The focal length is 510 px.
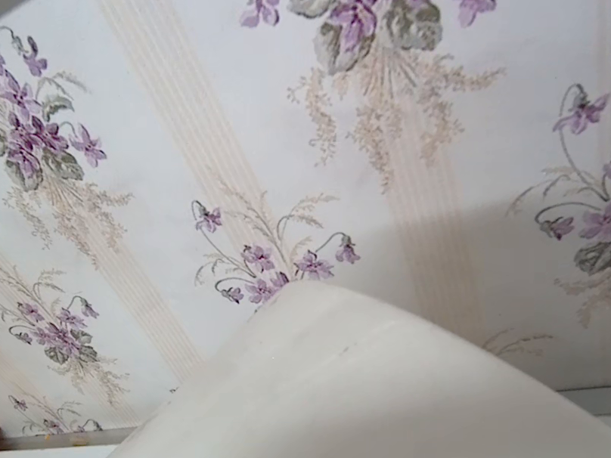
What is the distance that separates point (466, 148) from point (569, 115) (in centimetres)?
4.8

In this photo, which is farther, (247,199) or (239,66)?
(247,199)

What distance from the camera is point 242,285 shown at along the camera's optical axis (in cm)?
37.7

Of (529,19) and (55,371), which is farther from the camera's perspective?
(55,371)

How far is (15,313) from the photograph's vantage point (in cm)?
43.6

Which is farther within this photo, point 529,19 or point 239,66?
point 239,66

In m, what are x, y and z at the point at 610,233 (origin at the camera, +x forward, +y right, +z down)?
(0.315, 0.172, 0.006)

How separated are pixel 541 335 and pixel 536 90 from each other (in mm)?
167

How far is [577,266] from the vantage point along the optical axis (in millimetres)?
330

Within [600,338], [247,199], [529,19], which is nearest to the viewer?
[529,19]

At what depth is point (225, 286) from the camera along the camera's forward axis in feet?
1.245

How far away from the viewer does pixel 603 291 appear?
338mm

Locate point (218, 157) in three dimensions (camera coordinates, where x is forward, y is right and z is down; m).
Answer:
(0.317, -0.055, -0.039)

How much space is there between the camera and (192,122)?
12.02 inches

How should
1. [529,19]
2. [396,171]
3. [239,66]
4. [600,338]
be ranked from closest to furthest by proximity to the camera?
[529,19], [239,66], [396,171], [600,338]

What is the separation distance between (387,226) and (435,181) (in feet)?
0.128

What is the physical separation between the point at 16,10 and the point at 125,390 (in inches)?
13.03

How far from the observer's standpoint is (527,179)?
0.302m

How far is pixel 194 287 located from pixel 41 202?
12.5 centimetres

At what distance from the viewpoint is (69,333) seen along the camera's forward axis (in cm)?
44.0

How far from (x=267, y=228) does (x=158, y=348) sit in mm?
171

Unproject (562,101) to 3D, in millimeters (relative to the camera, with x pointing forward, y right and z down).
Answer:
(276, 123, -55)

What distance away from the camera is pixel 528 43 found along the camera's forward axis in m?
0.263
